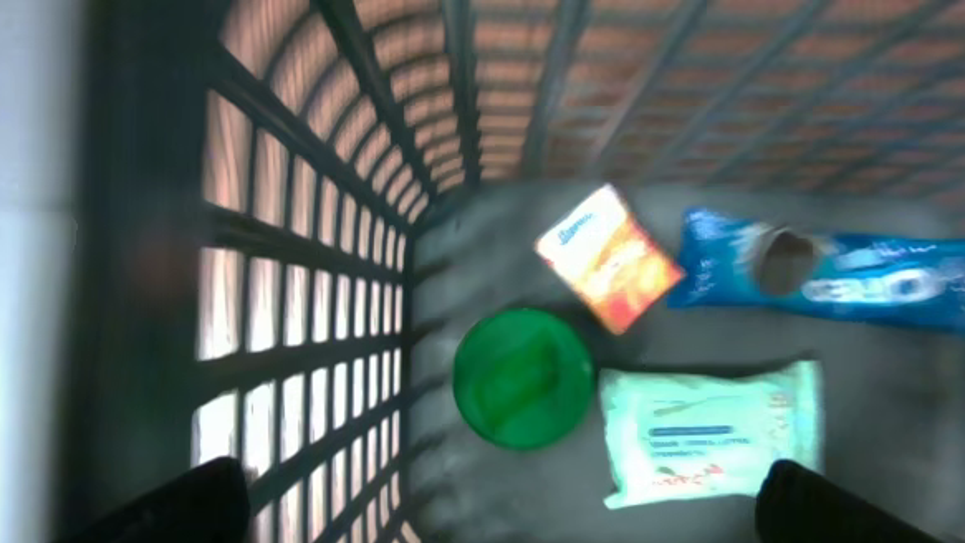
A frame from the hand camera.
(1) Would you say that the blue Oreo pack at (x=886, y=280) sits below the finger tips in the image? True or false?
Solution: false
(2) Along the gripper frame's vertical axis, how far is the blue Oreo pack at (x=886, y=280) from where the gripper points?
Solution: down by 6.1 cm
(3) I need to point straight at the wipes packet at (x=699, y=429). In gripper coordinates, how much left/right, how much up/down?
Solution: right by 11.9 cm and down by 13.6 cm
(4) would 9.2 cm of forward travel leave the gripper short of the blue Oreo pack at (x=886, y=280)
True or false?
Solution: true
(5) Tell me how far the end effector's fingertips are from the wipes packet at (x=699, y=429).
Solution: about 25.5 cm
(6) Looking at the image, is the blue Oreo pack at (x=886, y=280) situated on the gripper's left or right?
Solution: right
